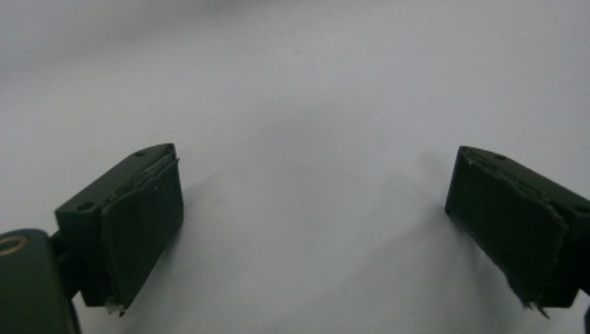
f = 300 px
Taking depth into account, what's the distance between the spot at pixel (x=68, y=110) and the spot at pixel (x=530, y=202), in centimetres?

It comes to 15.7 cm.

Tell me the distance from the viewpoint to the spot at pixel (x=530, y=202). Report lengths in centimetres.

Roughly 6.4 cm.

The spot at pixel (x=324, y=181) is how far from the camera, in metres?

I'd say 0.107 m.

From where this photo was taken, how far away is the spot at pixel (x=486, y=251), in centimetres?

7.7 cm, roughly.

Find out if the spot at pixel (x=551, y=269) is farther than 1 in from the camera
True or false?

True.

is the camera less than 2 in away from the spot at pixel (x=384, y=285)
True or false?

False.

